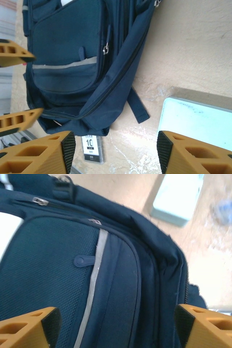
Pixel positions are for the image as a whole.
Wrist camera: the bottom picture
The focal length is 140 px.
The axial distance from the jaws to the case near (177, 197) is 18.3 cm.
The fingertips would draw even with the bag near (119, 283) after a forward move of 5.3 cm.
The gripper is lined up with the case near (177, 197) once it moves 10.2 cm to the right and 6.3 cm up.
